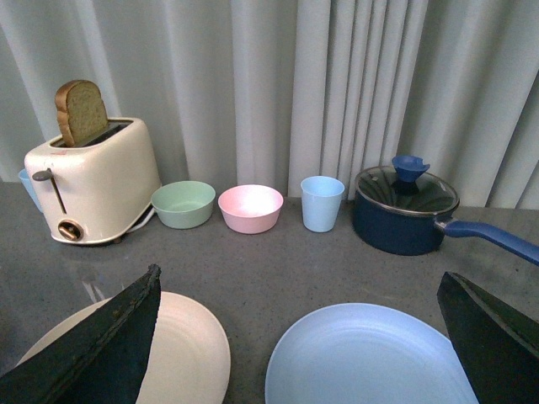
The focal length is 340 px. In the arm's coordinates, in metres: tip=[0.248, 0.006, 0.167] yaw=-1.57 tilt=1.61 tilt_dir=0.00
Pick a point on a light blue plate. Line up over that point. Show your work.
Light blue plate: pixel (370, 353)
Where the gripper would land: below the image
Gap right in the image ≈ 0.101 m
Gap up in the image ≈ 0.183 m
Image right, in the arm's axes = (cos(yaw), sin(yaw)) = (cos(-1.57), sin(-1.57)) = (0.001, -1.000)
Image up, in the arm's axes = (-sin(yaw), cos(yaw)) = (1.000, 0.001)
Move = gap right · image right + gap up · image up = 0.101 · (0.001, -1.000) + 0.183 · (1.000, 0.001) = (0.183, -0.101) m
New position = tip + move = (0.248, 0.006) + (0.183, -0.101) = (0.431, -0.095) m
Distance to move = √(0.183² + (-0.101)²) = 0.209 m
Lined up to begin with (within 0.02 m)? 0.209 ≥ 0.02, so no
